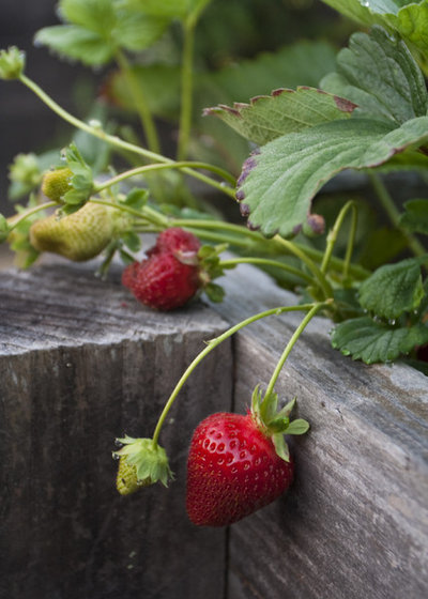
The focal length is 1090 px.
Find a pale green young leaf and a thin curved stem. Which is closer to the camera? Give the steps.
Pale green young leaf: pixel (283, 112), depth ~ 30.3 cm
Thin curved stem: pixel (116, 138), depth ~ 35.5 cm
Compare the depths: 30.3 < 35.5
Closer to the camera: pale green young leaf
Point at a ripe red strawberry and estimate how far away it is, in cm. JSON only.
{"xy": [239, 462], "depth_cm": 29.2}
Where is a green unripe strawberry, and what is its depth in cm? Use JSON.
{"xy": [76, 232], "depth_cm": 35.2}
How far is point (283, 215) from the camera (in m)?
0.273
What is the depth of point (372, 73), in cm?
31.1
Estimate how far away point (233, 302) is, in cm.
36.8
